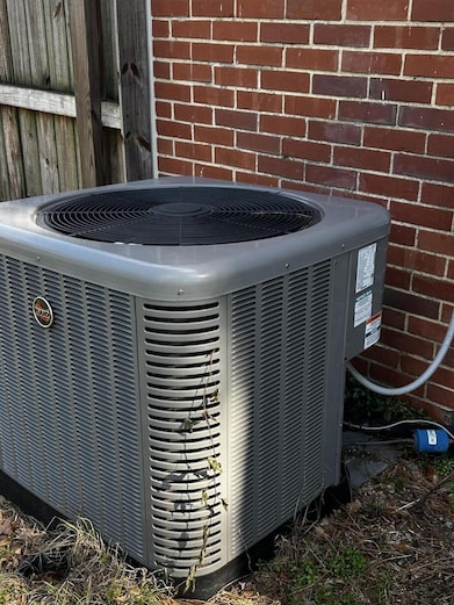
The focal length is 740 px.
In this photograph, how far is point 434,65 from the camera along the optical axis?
8.16 feet

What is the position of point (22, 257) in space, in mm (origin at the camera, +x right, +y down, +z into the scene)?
(-564, -124, 2046)

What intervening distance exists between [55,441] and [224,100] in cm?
174

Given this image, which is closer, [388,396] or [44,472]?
[44,472]

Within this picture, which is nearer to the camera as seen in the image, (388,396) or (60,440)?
(60,440)

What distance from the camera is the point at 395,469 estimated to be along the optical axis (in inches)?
104

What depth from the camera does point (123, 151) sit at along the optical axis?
3694 millimetres

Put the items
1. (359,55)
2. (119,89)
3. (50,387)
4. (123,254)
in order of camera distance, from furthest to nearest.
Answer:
1. (119,89)
2. (359,55)
3. (50,387)
4. (123,254)

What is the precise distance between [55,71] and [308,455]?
9.17 ft

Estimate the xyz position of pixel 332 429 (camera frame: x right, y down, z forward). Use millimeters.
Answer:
(335, 402, 2329)

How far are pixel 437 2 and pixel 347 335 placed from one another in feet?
3.73

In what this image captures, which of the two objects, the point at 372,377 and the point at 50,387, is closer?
the point at 50,387

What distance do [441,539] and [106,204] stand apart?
1511 mm

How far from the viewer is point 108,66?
3750mm

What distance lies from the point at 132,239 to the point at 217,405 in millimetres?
501

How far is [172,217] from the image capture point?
7.32 ft

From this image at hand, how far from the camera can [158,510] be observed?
76.3 inches

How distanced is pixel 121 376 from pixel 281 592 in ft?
2.64

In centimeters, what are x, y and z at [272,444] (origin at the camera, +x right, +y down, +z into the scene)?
(13, 40, 209)

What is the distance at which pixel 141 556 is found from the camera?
204 centimetres

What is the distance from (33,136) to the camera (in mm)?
4390

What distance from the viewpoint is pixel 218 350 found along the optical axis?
1804 millimetres

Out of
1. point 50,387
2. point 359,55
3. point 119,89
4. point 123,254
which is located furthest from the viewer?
point 119,89
